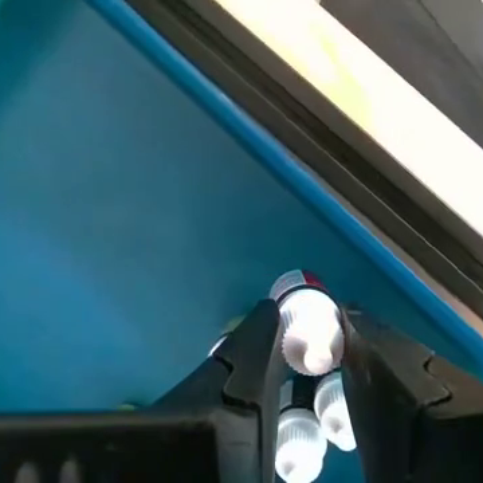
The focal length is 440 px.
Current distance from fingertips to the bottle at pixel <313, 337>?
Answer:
0.016 meters.
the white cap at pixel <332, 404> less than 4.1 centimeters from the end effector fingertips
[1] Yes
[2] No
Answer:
[1] Yes
